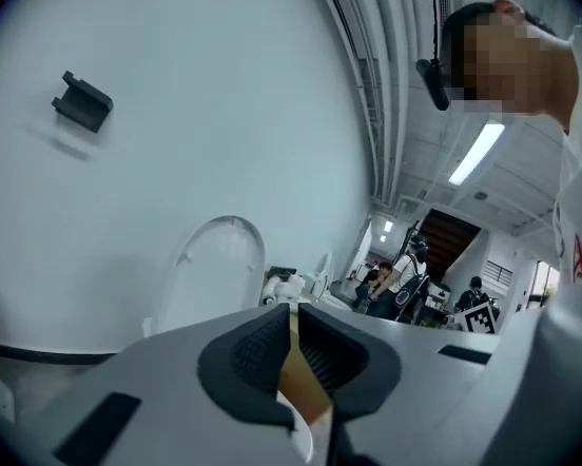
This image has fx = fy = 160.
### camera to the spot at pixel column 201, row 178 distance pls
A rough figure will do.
roughly 23 inches

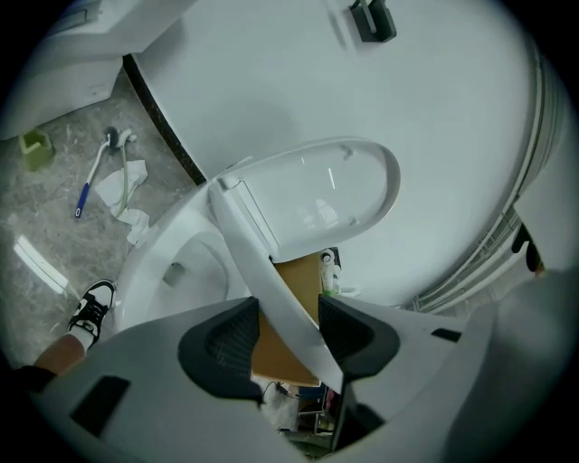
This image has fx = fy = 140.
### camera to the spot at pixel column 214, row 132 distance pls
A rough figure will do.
roughly 20 inches

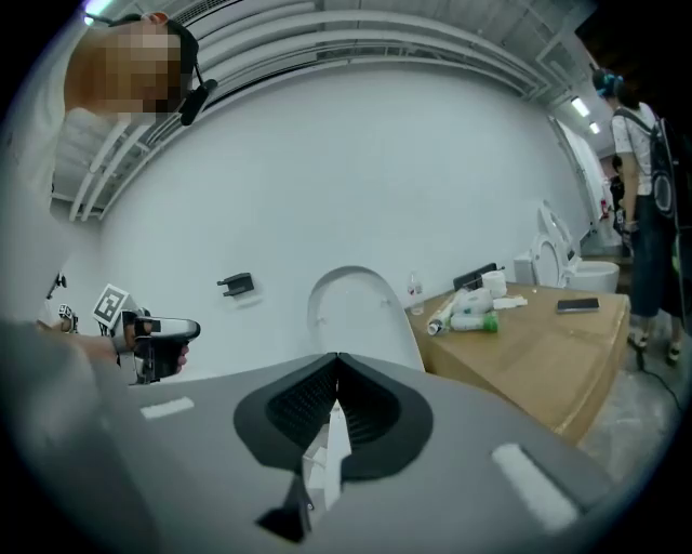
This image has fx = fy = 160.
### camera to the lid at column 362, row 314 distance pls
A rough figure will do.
roughly 23 inches

